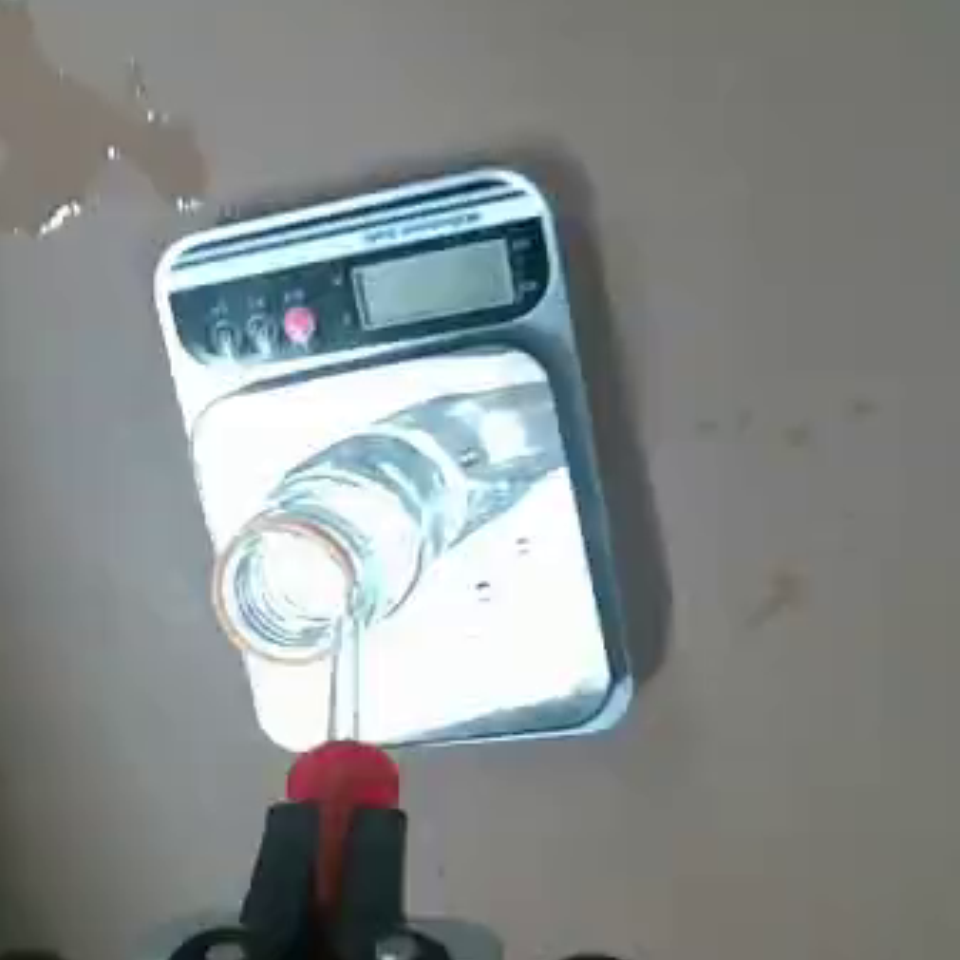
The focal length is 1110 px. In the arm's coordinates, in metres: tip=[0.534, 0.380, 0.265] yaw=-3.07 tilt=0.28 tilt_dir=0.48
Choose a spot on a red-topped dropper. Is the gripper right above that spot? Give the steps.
Red-topped dropper: pixel (334, 781)
Going straight down, the gripper lands at: (551, 483)
Gap right in the image ~ -0.003 m
Gap up in the image ~ 0.007 m (measured in the arm's xy plane; from this camera angle, the point appears below the landing spot)
Image right, in the arm's axes = (cos(yaw), sin(yaw)) = (cos(-3.07), sin(-3.07)) = (-0.997, -0.072)
Image up, in the arm's axes = (-sin(yaw), cos(yaw)) = (0.072, -0.997)
Move = gap right * image right + gap up * image up = -0.003 * (-0.997, -0.072) + 0.007 * (0.072, -0.997) = (0.003, -0.007) m
Target = tip + move = (0.534, 0.380) + (0.003, -0.007) = (0.537, 0.373) m
Distance to move = sqrt(0.003**2 + (-0.007)**2) = 0.008 m
Lined up (within 0.02 m)? 0.008 < 0.02, so yes
